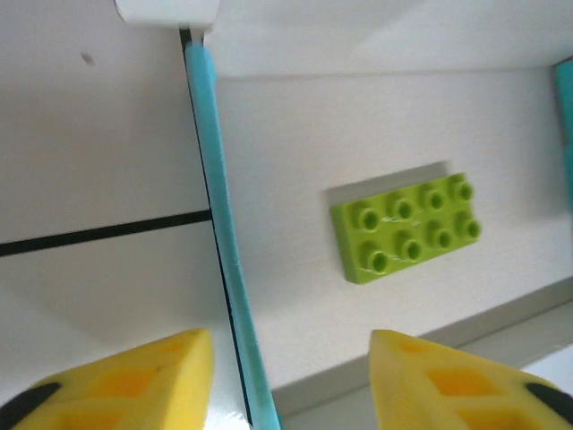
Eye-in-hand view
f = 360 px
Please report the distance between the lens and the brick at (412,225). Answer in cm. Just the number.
14.5
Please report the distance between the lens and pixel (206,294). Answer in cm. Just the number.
12.6
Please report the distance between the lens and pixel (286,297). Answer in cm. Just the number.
13.7
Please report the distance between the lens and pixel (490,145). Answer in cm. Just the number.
17.8
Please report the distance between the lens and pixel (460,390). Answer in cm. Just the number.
7.2
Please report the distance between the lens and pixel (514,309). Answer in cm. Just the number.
18.1
